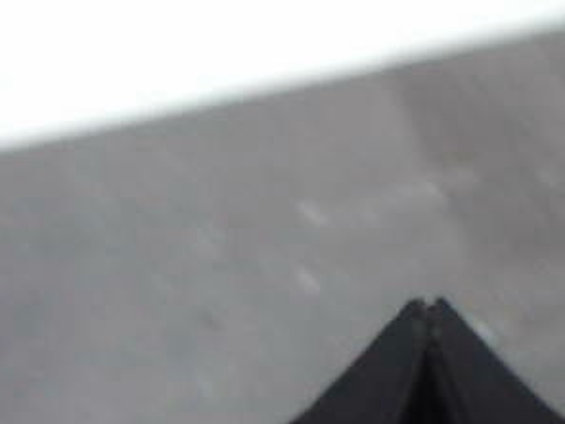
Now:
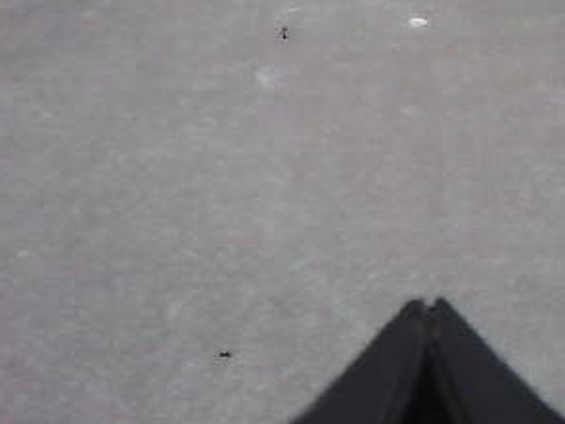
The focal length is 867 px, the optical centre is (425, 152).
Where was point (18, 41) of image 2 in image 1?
out of view
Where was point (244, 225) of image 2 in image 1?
out of view
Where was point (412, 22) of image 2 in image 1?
[303, 283]
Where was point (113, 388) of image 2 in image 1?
out of view
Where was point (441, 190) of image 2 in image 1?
out of view
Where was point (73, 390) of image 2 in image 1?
out of view
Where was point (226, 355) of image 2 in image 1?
out of view
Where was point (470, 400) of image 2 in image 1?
on the gripper
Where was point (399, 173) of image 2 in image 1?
out of view
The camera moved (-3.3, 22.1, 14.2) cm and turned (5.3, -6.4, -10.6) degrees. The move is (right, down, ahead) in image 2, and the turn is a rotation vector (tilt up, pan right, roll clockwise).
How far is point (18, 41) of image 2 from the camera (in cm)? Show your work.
Match in image 1: out of view, so can't triangulate
Depth ≈ 47.9 cm
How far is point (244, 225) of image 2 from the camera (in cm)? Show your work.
Match in image 1: out of view, so can't triangulate
Depth ≈ 34.5 cm
